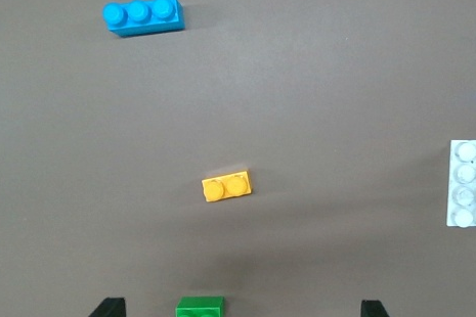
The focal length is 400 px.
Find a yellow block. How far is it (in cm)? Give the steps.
Position in the image: (229, 185)
Endpoints: (204, 191), (250, 181)
Apparent size = √((250 − 204)² + (191 − 181)²) = 47 px
Physical size ≈ 6.3 cm
Distance = focal length × physical size ÷ apparent size = 400 × 6.3 ÷ 47 = 53.6 cm
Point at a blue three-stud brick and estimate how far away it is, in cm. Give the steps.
Position in the image: (138, 16)
Endpoints: (104, 21), (182, 12)
Apparent size = √((182 − 104)² + (21 − 12)²) = 79 px
Physical size ≈ 9.9 cm
Distance = focal length × physical size ÷ apparent size = 400 × 9.9 ÷ 79 = 50.1 cm
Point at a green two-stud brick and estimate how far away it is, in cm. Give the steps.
Position in the image: (202, 313)
Endpoints: (175, 314), (222, 314)
Apparent size = 222 − 175 = 47 px
Physical size ≈ 6.6 cm
Distance = focal length × physical size ÷ apparent size = 400 × 6.6 ÷ 47 = 56.2 cm
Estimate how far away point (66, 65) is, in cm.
55.8
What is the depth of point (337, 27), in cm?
55.4
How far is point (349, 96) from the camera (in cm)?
56.5
